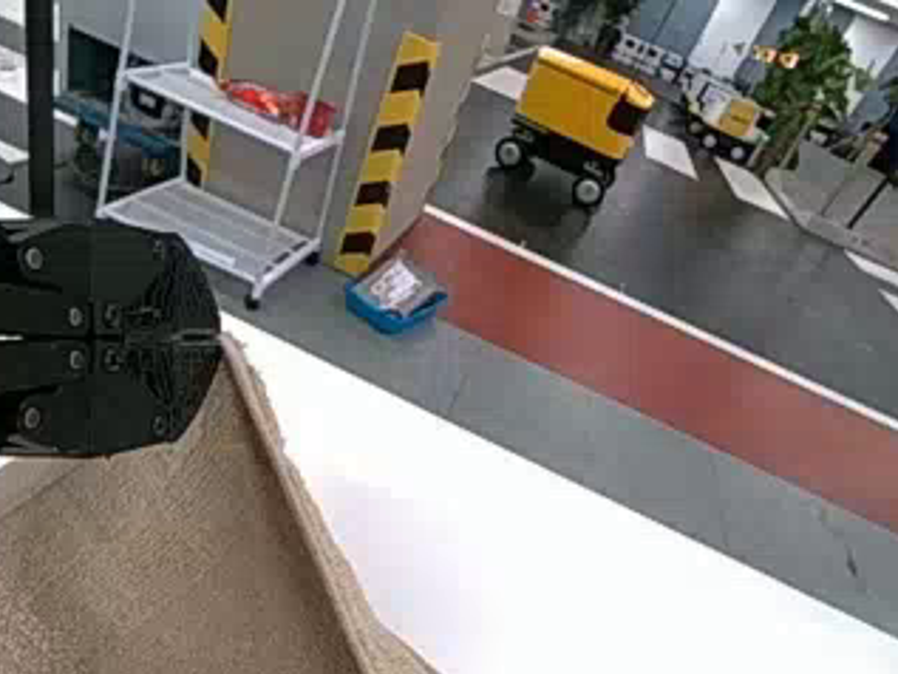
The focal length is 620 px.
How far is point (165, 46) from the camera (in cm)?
194.3
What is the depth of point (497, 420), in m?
1.76
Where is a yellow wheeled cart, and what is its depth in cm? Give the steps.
Position in the image: (576, 109)
Opposite edges: (517, 100), (627, 152)
Span in pixels = sqrt((627 - 517)^2 + (152 - 100)^2) = 122 px
True span: about 72.1 cm
Depth = focal length * true span / span in pixels = 620 * 72.1 / 122 = 366.4 cm
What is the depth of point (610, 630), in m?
0.30
